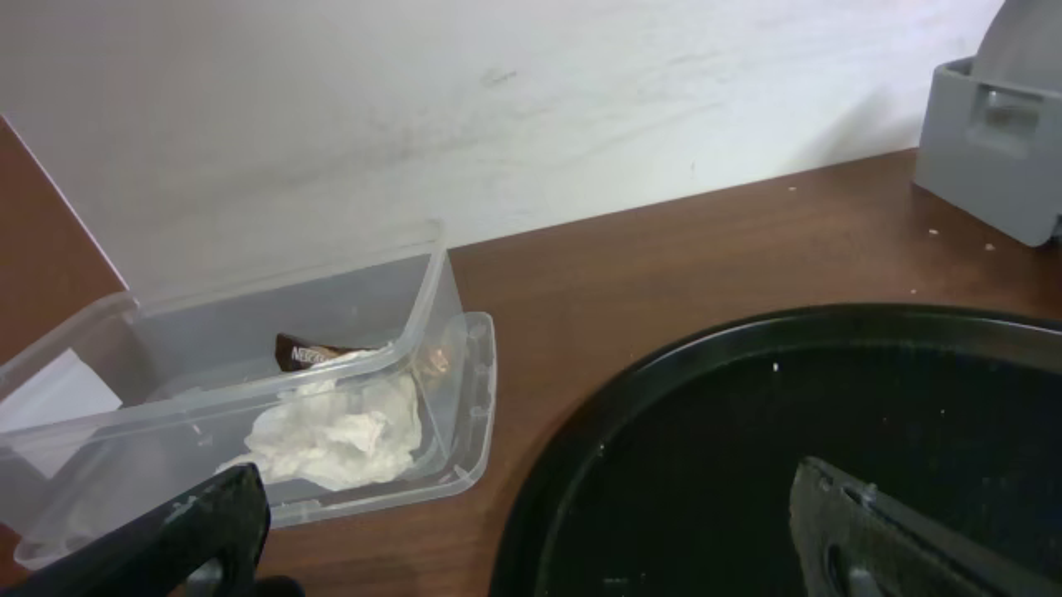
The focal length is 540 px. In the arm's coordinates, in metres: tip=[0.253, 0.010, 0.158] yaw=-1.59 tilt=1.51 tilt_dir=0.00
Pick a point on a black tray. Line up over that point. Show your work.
Black tray: pixel (905, 390)
Where the gripper would land: below the image
Offset right in the image ≈ 0.179 m
Offset up in the image ≈ 0.172 m
Image right, in the arm's axes = (cos(yaw), sin(yaw)) = (cos(-1.59), sin(-1.59)) = (-0.019, -1.000)
Image up, in the arm's axes = (-sin(yaw), cos(yaw)) = (1.000, -0.019)
Move = offset right · image right + offset up · image up = 0.179 · (-0.019, -1.000) + 0.172 · (1.000, -0.019) = (0.169, -0.182) m
Target = tip + move = (0.253, 0.010) + (0.169, -0.182) = (0.422, -0.172) m
Distance to move = √(0.169² + (-0.182)²) = 0.248 m
Already lined up (within 0.02 m)? 0.248 ≥ 0.02, so no
